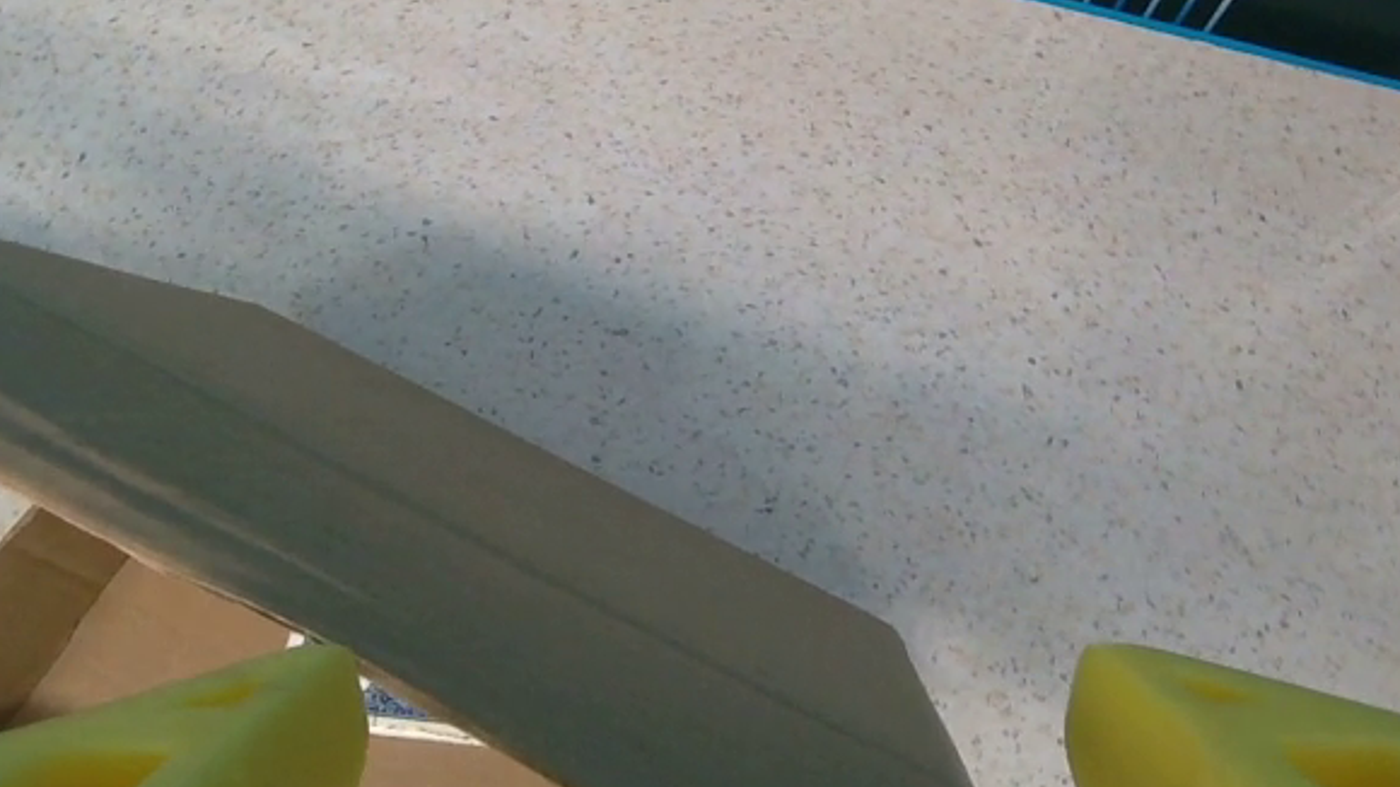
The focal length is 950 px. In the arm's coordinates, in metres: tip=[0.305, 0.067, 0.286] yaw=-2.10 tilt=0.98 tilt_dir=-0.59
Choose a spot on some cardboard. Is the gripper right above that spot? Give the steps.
Cardboard: pixel (426, 566)
Spot straight below the gripper: (684, 752)
Error right in the picture ~ -0.045 m
Error up in the picture ~ 0.034 m
Picture right, in the arm's axes = (cos(yaw), sin(yaw)) = (cos(-2.10), sin(-2.10)) = (-0.505, -0.863)
Picture up, in the arm's axes = (-sin(yaw), cos(yaw)) = (0.863, -0.505)
Move = error right * picture right + error up * picture up = -0.045 * (-0.505, -0.863) + 0.034 * (0.863, -0.505) = (0.052, 0.022) m
New position = tip + move = (0.305, 0.067) + (0.052, 0.022) = (0.357, 0.089) m
Distance to move = sqrt(0.052**2 + 0.022**2) = 0.056 m
Lined up (within 0.02 m)? 0.056 >= 0.02, so no
